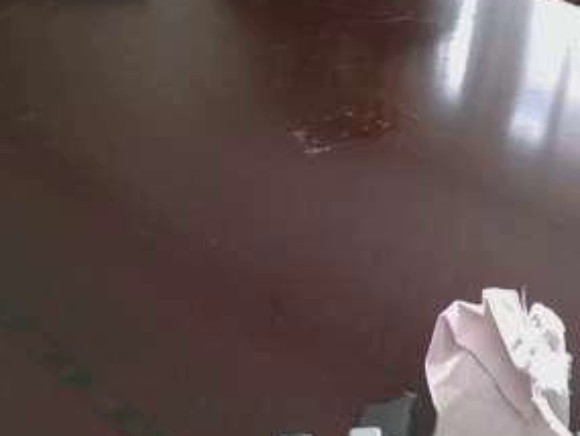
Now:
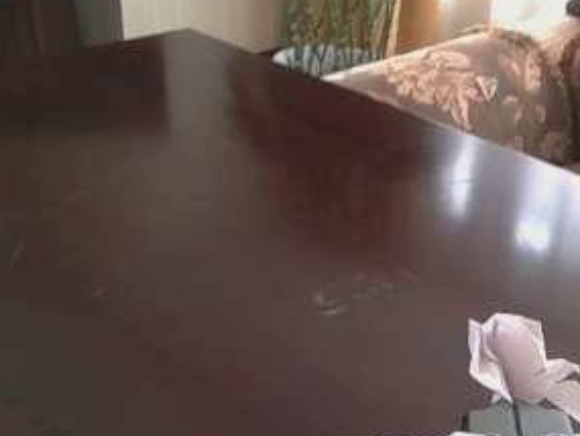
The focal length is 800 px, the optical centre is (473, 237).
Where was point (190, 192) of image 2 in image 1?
[149, 16]
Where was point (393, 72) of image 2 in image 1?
out of view
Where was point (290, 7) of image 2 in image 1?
out of view
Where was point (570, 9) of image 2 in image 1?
out of view
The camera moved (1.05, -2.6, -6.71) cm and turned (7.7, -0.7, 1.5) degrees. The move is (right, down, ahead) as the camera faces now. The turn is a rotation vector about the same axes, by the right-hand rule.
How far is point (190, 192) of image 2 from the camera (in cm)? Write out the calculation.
Same point in image 1: (149, 16)
Lens distortion: small
With the camera's turn undone = (149, 16) rotated by (-7.7, 0.7, -1.5) degrees = (165, 137)
Shift in y = 137 − 192 = -55 px
Pixels from centre = 137 − 237 = -100 px
Depth = (focal length × move down − pixels from centre × move ahead) / shift = (800 × (-2.6) − (-100) × (-6.71)) / (-55) = (-2080 − 671) / (-55) = -2751 / (-55) = 50.0 cm
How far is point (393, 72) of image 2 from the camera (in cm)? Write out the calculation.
Same point in image 1: out of view, so can't triangulate
Depth by eye ≈ 136.2 cm
